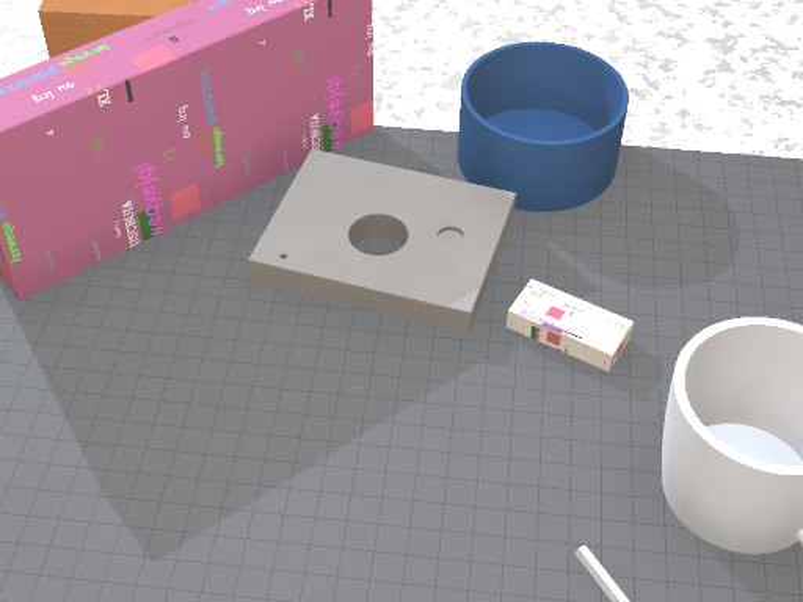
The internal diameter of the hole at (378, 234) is 4 centimetres.
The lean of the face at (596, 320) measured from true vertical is 90°.
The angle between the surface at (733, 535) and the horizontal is 81°.
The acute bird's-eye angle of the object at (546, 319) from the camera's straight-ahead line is 60°.
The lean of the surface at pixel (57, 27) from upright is 0°.
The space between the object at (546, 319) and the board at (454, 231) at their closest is 2 centimetres.
